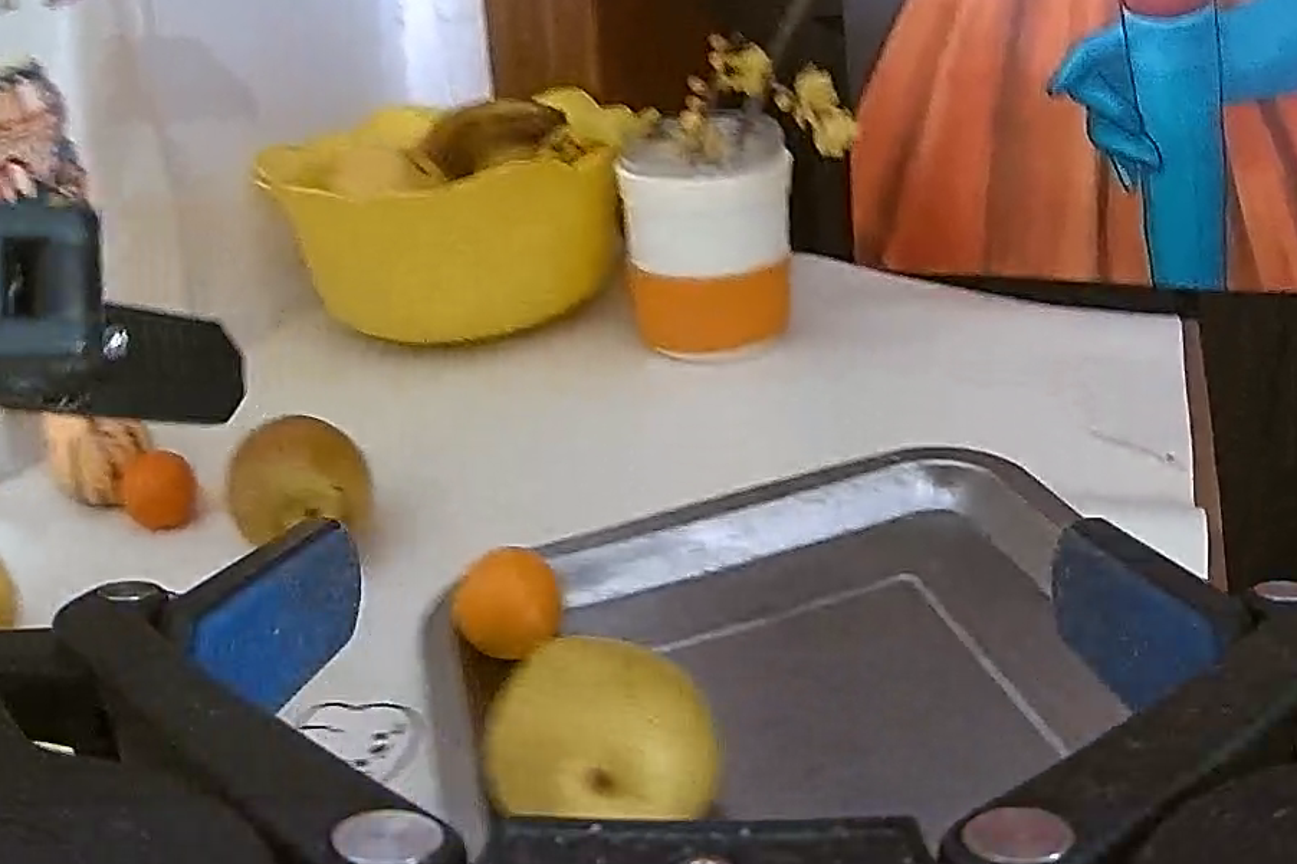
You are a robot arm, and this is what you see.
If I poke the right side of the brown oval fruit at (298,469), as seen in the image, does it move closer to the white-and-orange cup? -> no
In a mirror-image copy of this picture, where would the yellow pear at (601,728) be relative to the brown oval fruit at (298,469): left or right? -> left
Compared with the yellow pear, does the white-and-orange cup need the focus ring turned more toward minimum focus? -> no
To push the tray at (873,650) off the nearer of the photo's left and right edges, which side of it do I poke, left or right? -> left
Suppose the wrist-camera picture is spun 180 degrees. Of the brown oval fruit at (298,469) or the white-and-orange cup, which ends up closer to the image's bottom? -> the white-and-orange cup
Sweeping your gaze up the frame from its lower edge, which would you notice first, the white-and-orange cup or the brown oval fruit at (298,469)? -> the brown oval fruit
